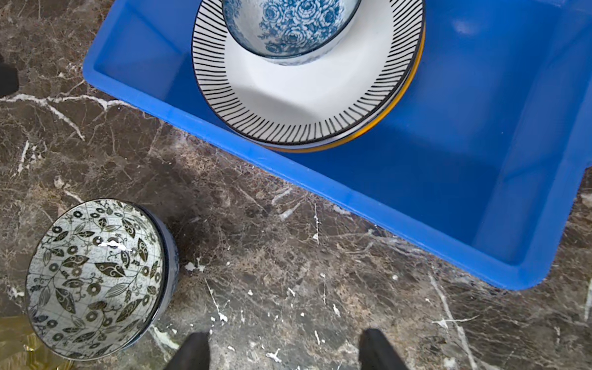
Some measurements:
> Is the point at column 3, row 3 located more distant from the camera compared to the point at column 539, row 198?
yes
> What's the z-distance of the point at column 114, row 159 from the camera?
374 mm
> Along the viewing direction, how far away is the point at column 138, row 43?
304 mm
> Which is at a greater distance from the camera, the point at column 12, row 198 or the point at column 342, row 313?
the point at column 12, row 198
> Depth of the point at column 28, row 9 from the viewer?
448 mm
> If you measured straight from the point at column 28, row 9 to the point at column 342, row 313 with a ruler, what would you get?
566 mm
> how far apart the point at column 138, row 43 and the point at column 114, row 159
134 mm
